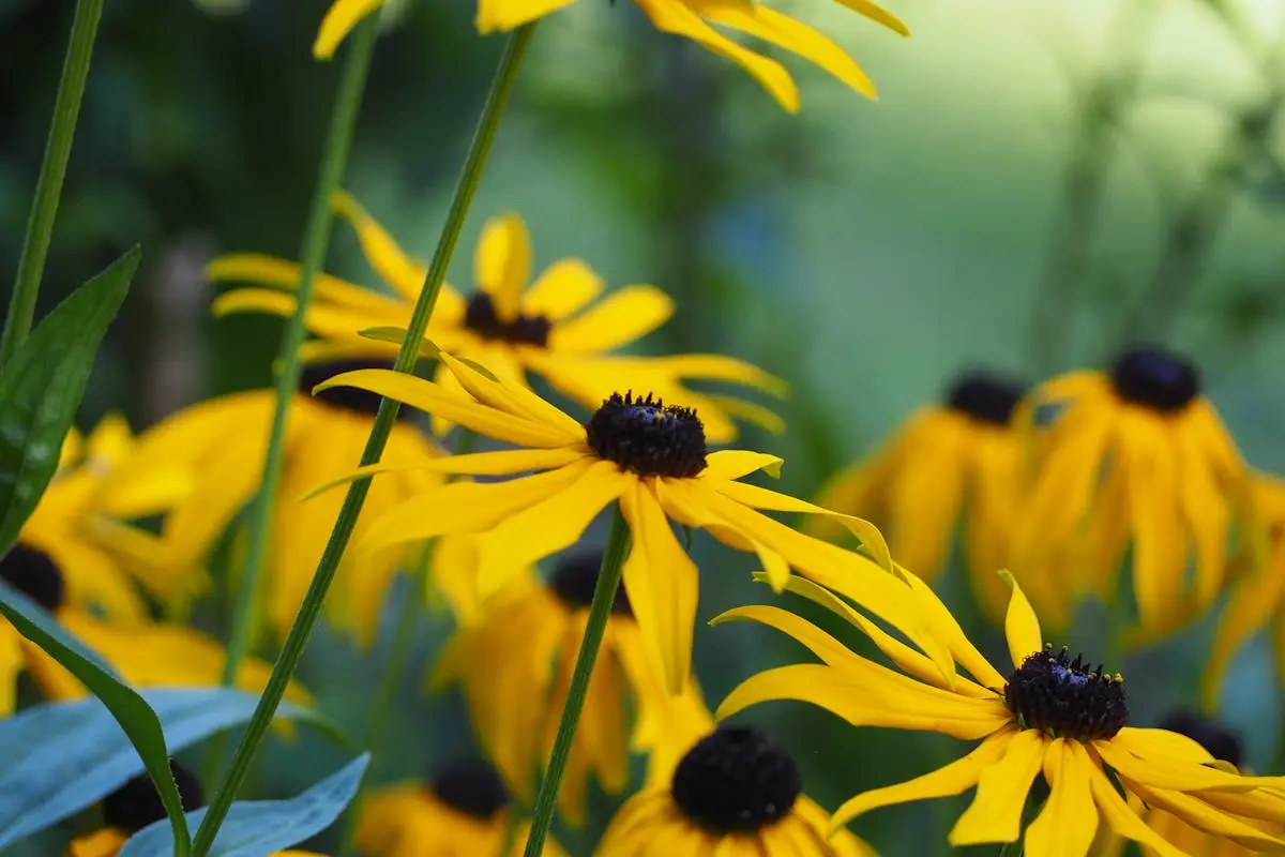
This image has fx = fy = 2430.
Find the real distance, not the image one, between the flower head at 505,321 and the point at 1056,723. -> 13.0 cm
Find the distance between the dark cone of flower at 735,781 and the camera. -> 29.7 cm
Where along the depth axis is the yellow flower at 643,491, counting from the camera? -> 26.4 cm
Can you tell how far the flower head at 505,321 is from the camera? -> 37.2 cm
